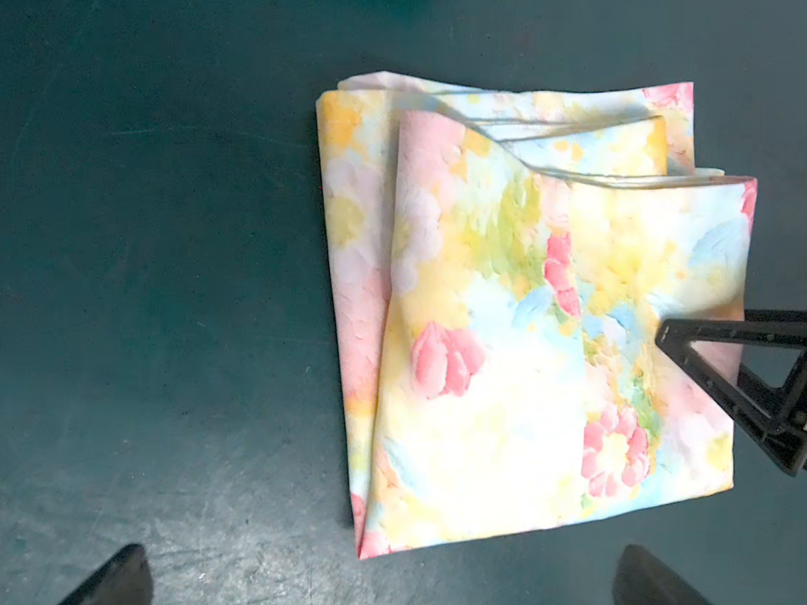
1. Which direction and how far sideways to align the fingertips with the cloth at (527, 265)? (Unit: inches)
2.7 inches right.
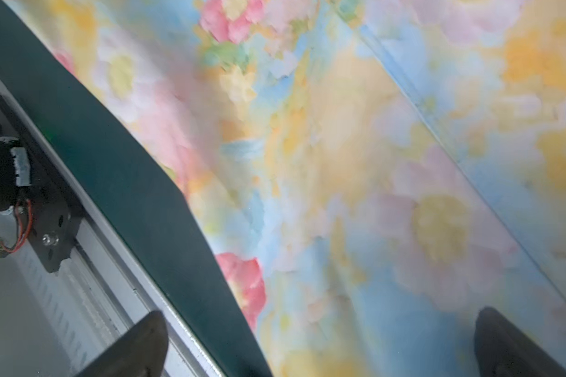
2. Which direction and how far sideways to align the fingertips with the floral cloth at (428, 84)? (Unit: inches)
1.9 inches right.
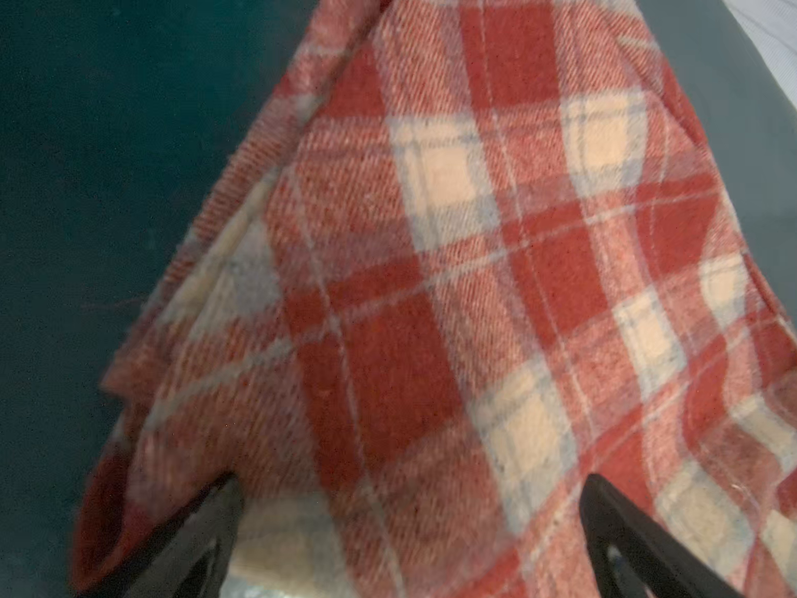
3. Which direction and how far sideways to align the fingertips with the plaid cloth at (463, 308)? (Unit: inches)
0.8 inches right.
